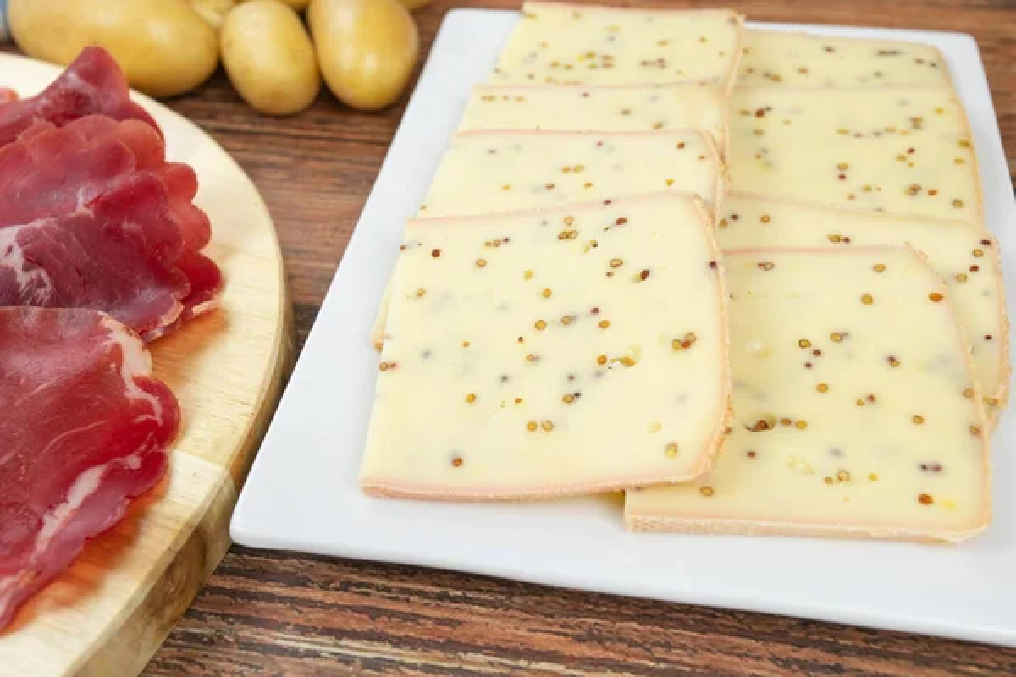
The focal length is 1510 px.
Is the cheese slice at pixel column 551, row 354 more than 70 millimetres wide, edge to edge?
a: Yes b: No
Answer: a
